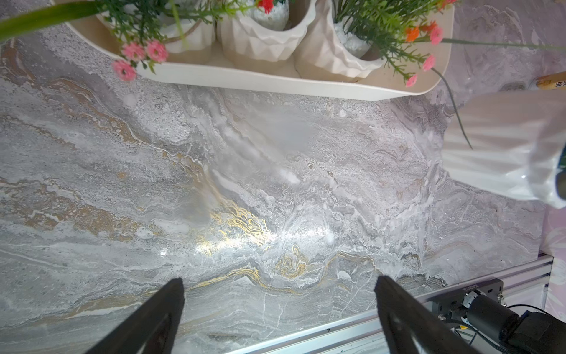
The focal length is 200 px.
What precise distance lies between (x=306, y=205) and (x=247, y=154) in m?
0.11

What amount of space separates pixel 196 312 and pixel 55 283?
0.15m

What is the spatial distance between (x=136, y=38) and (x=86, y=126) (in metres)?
0.16

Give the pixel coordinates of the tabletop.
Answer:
(242, 242)

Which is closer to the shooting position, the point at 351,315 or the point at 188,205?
the point at 188,205

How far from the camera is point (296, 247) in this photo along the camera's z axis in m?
0.29

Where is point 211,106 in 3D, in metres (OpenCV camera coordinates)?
(-0.081, -0.073, 0.232)

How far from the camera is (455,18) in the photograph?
323 millimetres

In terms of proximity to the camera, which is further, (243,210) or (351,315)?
(351,315)

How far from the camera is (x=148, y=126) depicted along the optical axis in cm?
21.6

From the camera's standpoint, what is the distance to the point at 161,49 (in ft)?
0.34

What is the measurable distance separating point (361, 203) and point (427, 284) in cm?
23.2

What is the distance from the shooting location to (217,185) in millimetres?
245

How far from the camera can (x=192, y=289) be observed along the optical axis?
0.824ft

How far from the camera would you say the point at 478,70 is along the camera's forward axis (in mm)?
352

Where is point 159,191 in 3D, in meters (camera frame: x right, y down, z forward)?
(-0.139, 0.019, 0.227)

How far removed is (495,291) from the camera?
0.43 m
